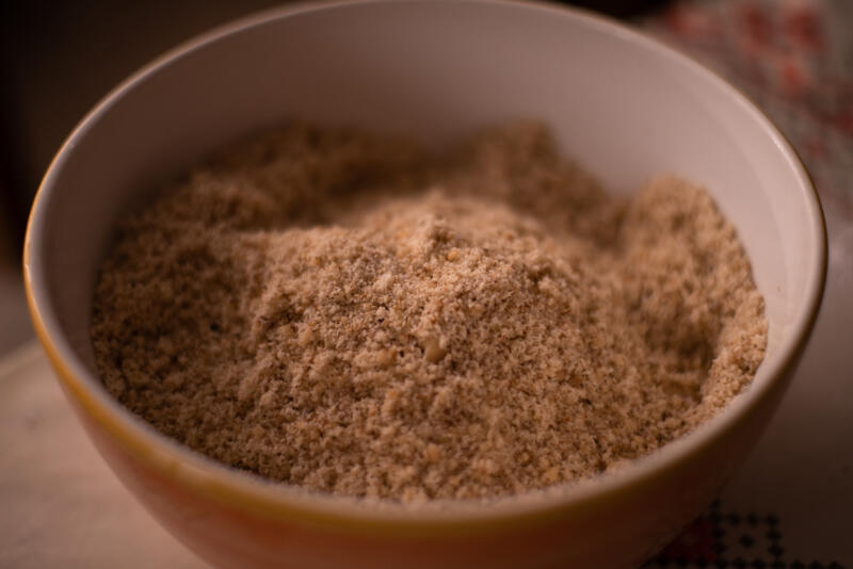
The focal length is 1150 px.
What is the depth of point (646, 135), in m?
0.353
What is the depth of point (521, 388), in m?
0.276
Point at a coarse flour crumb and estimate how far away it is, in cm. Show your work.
Location: (422, 313)
Opposite edges: (97, 308), (763, 319)
Apparent span = sqrt((763 - 97)^2 + (319 - 308)^2) = 666 px
Physical span: about 17.0 cm
Distance = focal length * physical span / apparent span = 1150 * 17.0 / 666 = 29.4 cm
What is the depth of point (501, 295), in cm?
28.7
